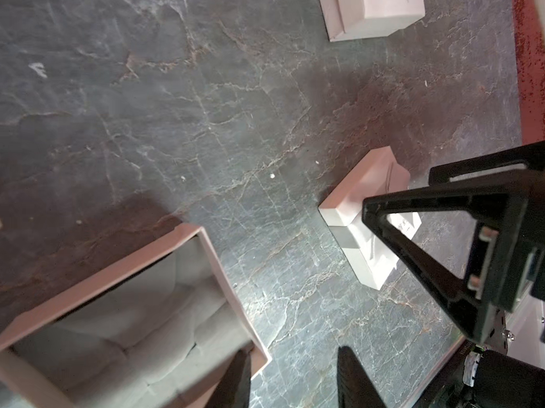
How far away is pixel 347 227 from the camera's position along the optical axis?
177mm

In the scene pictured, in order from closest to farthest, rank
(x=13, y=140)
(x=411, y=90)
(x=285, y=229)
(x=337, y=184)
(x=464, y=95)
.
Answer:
1. (x=13, y=140)
2. (x=285, y=229)
3. (x=337, y=184)
4. (x=411, y=90)
5. (x=464, y=95)

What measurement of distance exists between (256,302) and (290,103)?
122 mm

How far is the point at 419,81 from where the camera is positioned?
0.25 metres

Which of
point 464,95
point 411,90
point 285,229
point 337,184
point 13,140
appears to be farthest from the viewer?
point 464,95

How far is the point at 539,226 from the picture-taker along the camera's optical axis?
80 millimetres

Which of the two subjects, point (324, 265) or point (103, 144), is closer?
point (103, 144)

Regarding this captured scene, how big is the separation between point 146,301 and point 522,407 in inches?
13.27

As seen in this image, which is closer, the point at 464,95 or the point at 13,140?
the point at 13,140

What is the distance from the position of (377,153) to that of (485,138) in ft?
0.79

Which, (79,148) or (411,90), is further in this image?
(411,90)

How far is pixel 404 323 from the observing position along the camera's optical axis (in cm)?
23.8

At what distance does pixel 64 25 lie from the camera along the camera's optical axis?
0.12 meters

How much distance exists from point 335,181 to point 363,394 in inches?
5.71

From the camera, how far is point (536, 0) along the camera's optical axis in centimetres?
10.1

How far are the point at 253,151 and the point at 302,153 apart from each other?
1.44 inches

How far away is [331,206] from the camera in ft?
0.59

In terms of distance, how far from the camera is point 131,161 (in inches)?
5.18

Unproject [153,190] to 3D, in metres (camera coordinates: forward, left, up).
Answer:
(0.136, 0.058, 0.006)

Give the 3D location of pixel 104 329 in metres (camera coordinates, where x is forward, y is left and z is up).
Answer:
(0.105, 0.064, -0.045)

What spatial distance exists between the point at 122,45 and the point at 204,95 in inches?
1.57

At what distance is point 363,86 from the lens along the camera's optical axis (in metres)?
0.21

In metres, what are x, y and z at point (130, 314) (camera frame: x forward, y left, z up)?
(0.110, 0.057, -0.042)
